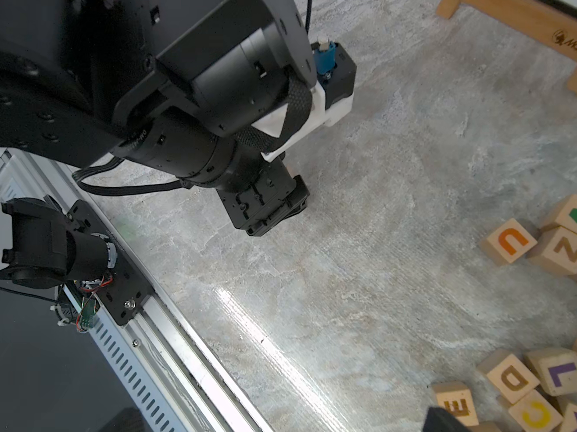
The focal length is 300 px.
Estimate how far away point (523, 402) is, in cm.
25.6
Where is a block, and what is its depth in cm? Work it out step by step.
Location: (502, 367)
Endpoints: (495, 387), (521, 362)
Apparent span = sqrt((521 - 495)**2 + (387 - 362)**2) = 36 px
Physical span ~ 3.0 cm
Distance from the camera = focal length * physical span / apparent span = 300 * 3.0 / 36 = 25.0 cm
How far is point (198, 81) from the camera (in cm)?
14.2
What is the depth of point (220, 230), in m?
0.395
